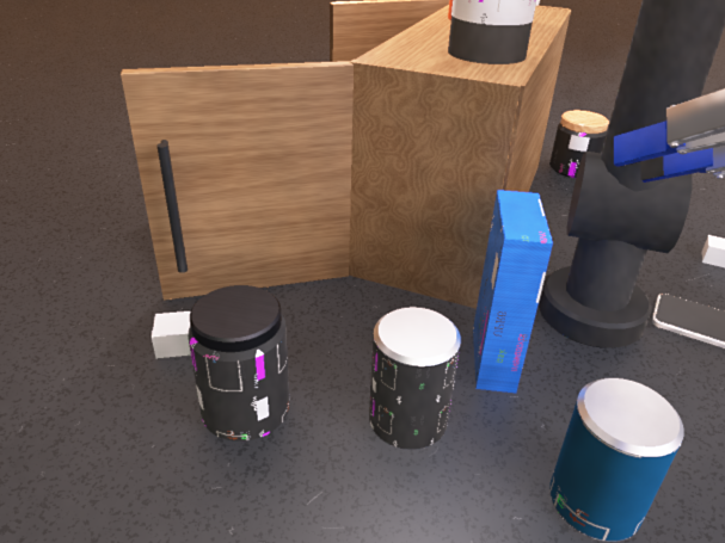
Camera-to-phone seen at (723, 329) range? Measure in millimeters. Answer: 673 millimetres
Less than 970 millimetres from the camera: is that where the box seen at (510, 289) is? Answer: Yes
Check whether the distance from the camera to the can seen at (412, 377) exceeds 1000 millimetres. Answer: No
Which of pixel (249, 213) and pixel (565, 541) is the camera farther from? Answer: Pixel (249, 213)
closest to cam between pixel (208, 98) and pixel (560, 508)? Answer: Pixel (560, 508)
Pixel (558, 222): how much farther than pixel (442, 149)? Measure in millimeters. Answer: 274 millimetres
